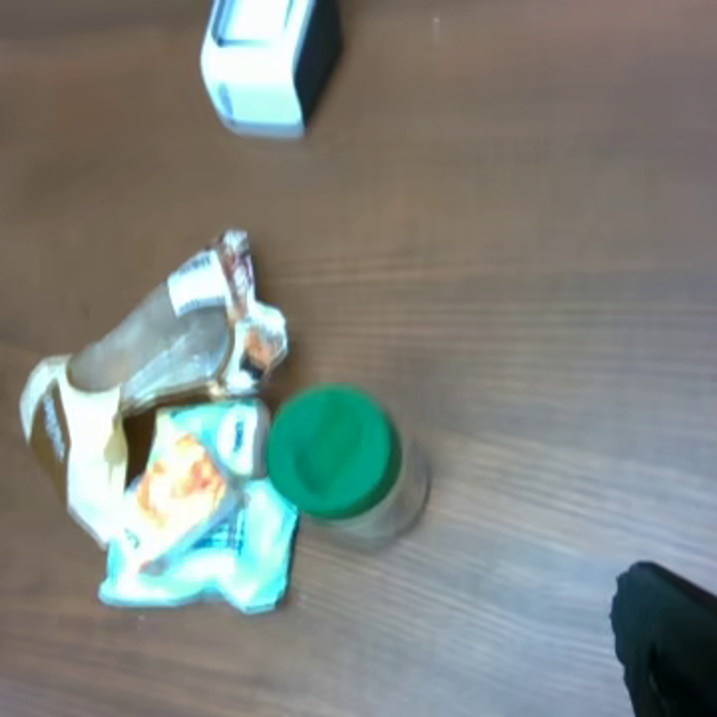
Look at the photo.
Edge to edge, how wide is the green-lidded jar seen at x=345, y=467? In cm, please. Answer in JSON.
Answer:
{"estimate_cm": 5.9}
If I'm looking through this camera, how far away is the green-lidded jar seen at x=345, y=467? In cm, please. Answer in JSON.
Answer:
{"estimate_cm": 30.7}
